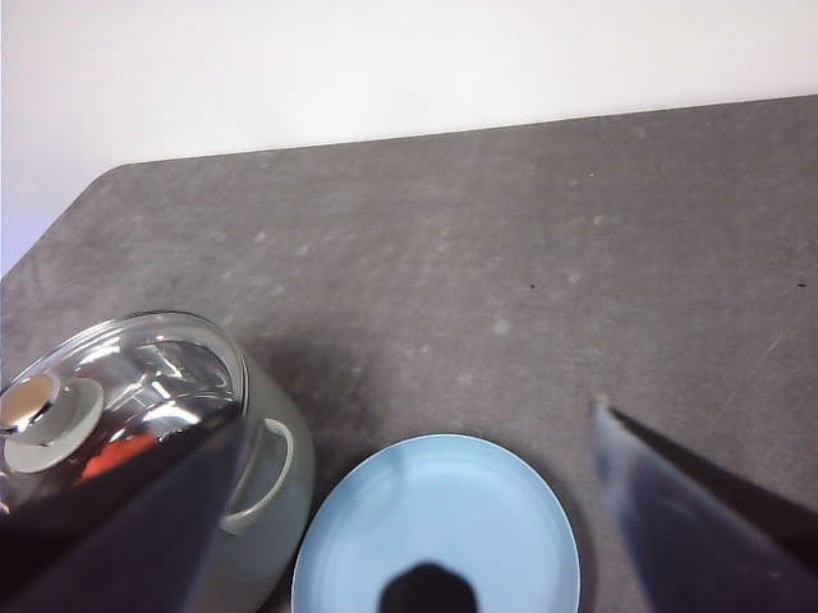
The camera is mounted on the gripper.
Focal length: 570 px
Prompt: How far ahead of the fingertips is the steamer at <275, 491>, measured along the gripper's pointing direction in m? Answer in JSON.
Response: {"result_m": 0.169}

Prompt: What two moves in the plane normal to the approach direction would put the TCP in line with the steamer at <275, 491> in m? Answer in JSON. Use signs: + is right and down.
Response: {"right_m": -0.086, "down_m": 0.159}

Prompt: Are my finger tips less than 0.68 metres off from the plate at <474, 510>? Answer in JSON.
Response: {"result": true}

